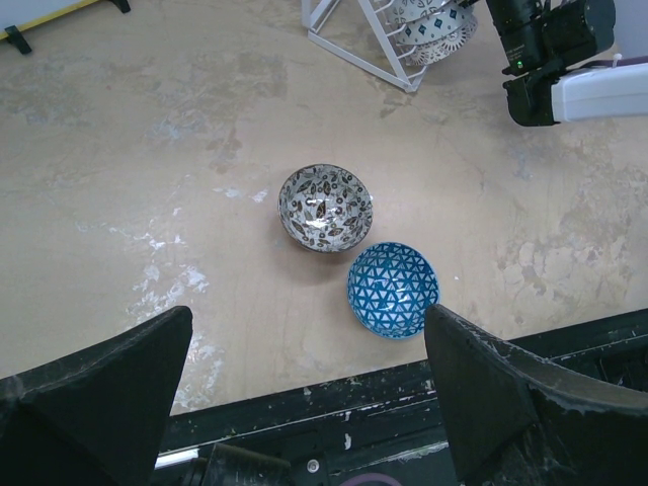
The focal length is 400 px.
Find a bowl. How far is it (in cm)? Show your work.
Position in the image: (392, 284)
Opposite edges: (369, 329), (414, 249)
Span in the image = √((414 - 369)² + (329 - 249)²) = 92 px
True span ≈ 11.2 cm
Depth = focal length × true span / span in the image = 400 × 11.2 / 92 = 48.7 cm
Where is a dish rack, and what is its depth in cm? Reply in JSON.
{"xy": [314, 17], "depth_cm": 62.4}
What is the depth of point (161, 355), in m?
0.122
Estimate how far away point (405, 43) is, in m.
0.580
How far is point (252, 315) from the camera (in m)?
0.478
